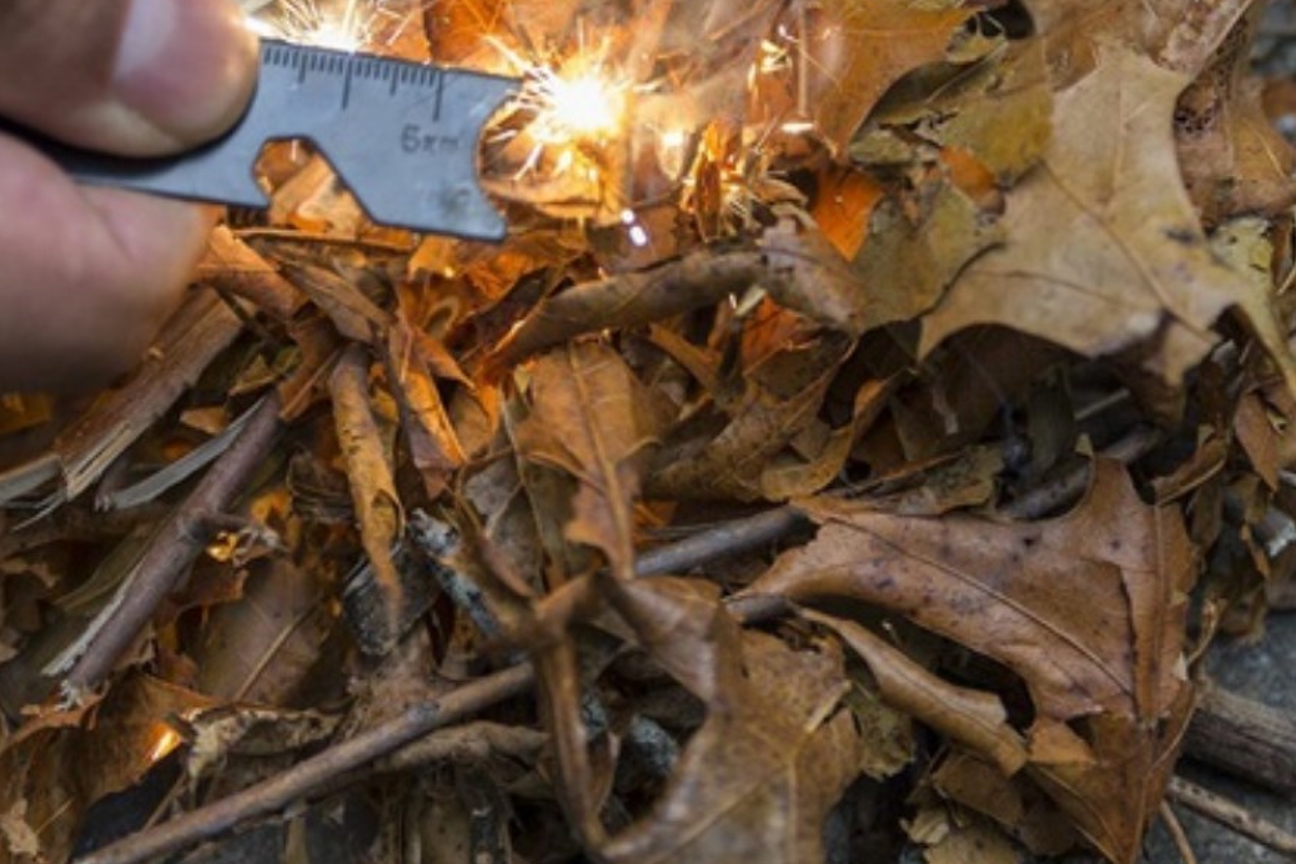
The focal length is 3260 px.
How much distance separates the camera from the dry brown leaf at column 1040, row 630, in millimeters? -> 401 millimetres
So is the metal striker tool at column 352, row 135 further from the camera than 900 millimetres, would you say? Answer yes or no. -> No
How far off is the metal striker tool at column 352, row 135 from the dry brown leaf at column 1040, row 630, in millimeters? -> 105 millimetres
